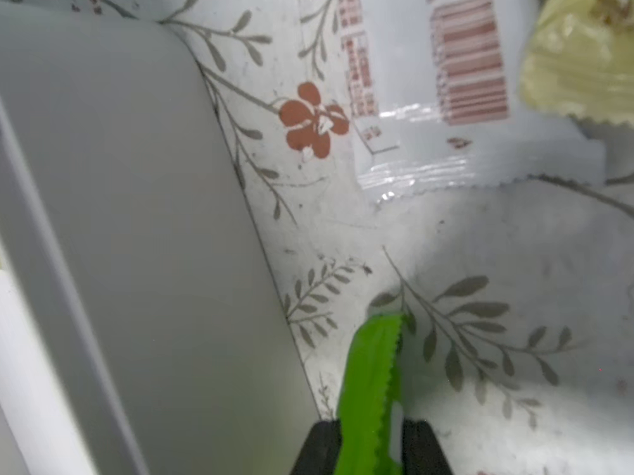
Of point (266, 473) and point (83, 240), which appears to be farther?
point (266, 473)

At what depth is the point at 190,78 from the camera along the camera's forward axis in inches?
4.79

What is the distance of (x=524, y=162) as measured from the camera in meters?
0.087

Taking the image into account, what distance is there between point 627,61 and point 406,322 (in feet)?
0.249

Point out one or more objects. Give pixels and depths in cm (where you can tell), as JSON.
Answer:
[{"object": "green packet", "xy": [370, 375]}, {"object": "storage box", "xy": [116, 236], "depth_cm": 9.7}]

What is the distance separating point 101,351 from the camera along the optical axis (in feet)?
0.295

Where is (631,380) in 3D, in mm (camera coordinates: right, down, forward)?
(71, 30, 89)

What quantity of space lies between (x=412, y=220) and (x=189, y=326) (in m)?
0.058

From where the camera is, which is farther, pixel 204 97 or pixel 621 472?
pixel 204 97

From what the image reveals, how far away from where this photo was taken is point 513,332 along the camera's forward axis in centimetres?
10.0

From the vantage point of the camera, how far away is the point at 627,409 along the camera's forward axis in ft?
0.299

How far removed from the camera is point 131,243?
0.099 meters

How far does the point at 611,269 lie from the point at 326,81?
78 millimetres

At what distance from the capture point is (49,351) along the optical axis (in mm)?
84

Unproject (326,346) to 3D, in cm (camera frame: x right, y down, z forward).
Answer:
(0.4, 3.0, 13.1)

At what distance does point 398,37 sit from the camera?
8.7 cm
